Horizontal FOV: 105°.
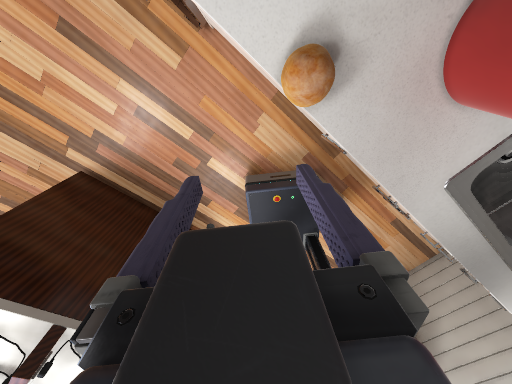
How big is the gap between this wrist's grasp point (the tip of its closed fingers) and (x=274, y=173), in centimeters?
122.4

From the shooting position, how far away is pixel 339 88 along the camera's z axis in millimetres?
358

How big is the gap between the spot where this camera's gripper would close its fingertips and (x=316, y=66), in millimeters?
237

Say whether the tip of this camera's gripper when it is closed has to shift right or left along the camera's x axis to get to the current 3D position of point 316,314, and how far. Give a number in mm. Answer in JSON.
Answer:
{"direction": "right", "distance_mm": 16}

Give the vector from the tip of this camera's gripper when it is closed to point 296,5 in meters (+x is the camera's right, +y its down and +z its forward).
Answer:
(0.068, -0.272, 0.131)

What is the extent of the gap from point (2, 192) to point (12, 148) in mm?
407

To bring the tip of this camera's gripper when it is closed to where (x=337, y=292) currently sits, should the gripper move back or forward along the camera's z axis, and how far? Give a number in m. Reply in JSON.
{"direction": "back", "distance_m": 0.113}

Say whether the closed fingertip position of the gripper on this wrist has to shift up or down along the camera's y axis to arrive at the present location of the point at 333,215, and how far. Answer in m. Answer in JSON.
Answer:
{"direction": "down", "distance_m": 0.023}

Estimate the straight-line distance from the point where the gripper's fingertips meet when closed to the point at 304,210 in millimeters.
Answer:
1176

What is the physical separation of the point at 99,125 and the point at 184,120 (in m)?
0.52

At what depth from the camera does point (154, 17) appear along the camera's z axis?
983 millimetres

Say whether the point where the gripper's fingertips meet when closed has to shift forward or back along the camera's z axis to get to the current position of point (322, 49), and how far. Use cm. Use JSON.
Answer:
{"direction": "forward", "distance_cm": 13.0}

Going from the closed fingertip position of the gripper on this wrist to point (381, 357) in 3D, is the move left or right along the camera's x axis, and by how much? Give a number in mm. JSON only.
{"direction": "right", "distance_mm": 33}

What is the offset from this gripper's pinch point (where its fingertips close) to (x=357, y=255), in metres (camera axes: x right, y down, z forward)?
(0.047, 0.036, -0.090)

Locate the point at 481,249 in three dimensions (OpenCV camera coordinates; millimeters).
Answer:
(674, 172, 589)

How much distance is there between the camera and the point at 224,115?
1224mm

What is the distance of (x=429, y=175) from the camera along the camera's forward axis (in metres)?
0.46

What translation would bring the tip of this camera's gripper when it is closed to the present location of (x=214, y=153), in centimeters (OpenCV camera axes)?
(-27.6, -25.1, 117.3)

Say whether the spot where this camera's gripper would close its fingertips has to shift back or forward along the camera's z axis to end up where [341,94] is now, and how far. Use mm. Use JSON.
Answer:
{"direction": "forward", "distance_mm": 195}

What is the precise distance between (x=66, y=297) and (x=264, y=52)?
3.981ft
